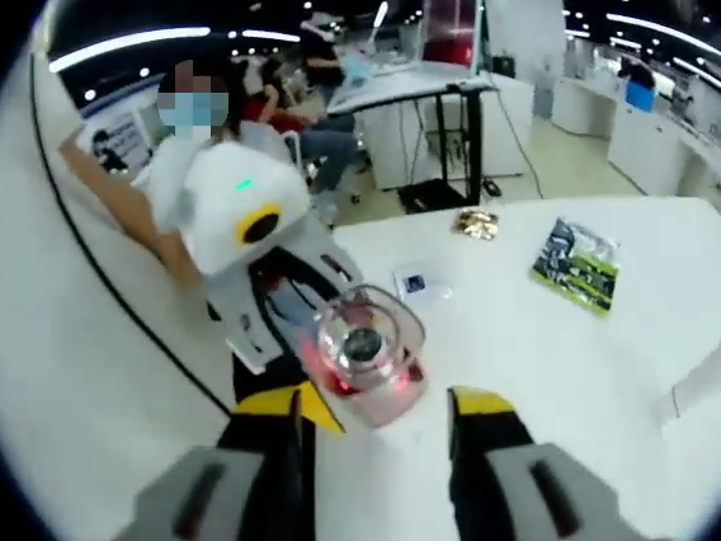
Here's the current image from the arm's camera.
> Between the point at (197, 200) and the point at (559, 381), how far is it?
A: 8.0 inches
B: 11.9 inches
B
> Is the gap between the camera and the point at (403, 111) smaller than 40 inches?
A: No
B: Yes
A
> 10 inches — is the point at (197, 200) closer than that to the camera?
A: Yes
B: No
A
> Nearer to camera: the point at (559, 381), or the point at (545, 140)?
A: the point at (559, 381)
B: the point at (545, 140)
A
